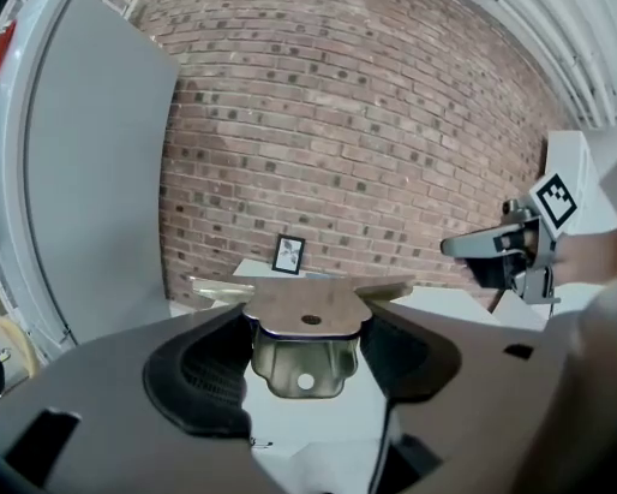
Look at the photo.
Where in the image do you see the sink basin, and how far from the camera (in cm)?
I don't see a sink basin.

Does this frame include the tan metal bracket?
yep

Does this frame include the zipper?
nope

